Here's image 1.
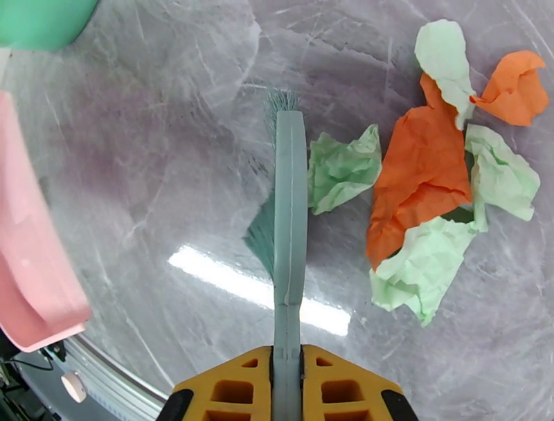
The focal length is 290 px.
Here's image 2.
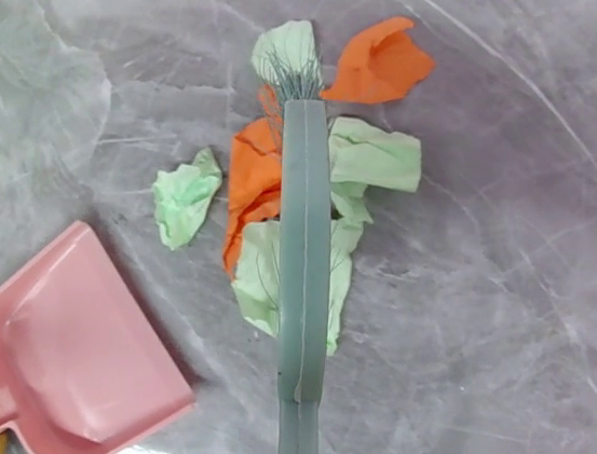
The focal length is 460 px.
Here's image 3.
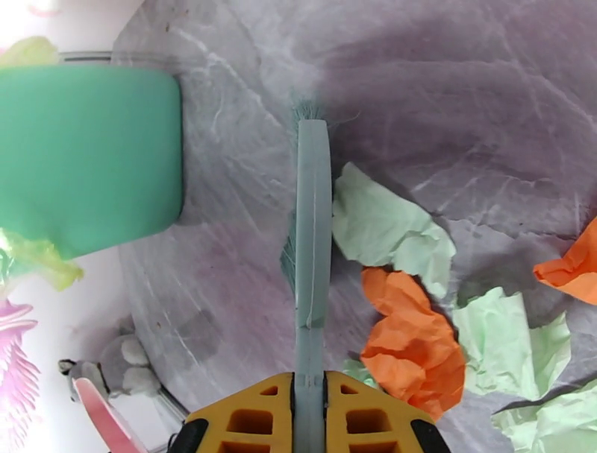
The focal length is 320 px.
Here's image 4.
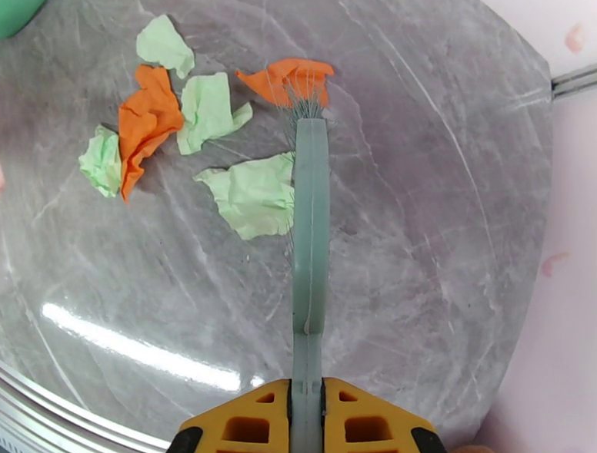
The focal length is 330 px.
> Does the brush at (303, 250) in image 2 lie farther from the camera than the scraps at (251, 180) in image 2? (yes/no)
no
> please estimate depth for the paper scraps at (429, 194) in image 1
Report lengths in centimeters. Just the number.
15.6
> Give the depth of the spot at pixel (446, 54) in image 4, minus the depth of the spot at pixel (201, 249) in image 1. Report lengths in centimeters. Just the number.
10.9
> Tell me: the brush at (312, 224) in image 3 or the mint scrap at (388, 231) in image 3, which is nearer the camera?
brush
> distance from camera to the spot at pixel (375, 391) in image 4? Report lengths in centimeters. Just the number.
30.7
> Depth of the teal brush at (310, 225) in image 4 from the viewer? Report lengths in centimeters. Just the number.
7.8
